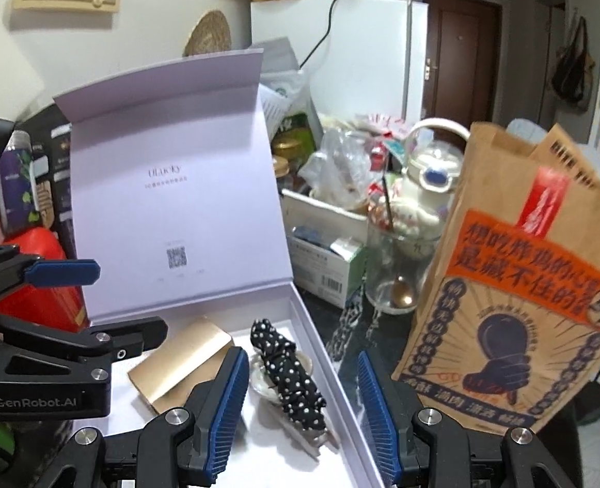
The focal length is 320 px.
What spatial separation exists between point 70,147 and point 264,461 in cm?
37.1

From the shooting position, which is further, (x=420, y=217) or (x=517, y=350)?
(x=420, y=217)

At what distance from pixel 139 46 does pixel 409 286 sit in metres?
0.690

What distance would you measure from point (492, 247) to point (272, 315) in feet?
0.789

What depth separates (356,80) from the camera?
80.7 cm

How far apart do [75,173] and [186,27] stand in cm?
60.4

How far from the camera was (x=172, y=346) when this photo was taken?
10.68 inches

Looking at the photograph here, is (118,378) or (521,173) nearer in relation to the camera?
(521,173)

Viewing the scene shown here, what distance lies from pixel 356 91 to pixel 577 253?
2.707 feet

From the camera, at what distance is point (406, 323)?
0.345 metres

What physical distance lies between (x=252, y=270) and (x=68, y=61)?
49.4 centimetres

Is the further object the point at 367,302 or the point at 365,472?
the point at 367,302

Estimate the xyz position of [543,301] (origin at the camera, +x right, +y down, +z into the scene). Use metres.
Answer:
(0.147, 0.031, 0.148)

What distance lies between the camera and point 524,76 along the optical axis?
7.136ft

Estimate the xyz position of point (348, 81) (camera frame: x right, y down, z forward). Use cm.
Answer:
(13.4, -46.3, 81.2)

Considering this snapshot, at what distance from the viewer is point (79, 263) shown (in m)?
0.180

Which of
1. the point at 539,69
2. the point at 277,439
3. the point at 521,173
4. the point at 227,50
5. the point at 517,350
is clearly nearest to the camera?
the point at 521,173

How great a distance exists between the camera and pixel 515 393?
0.183 meters

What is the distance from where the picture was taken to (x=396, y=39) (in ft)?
2.349

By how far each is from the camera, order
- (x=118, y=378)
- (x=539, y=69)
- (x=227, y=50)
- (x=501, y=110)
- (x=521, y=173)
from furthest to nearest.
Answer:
(x=501, y=110) > (x=539, y=69) > (x=227, y=50) > (x=118, y=378) > (x=521, y=173)

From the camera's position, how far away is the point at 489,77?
2734 millimetres

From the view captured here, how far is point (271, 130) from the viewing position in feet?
1.527

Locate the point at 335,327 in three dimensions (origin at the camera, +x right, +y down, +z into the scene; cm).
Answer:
(4.0, 9.3, 34.4)
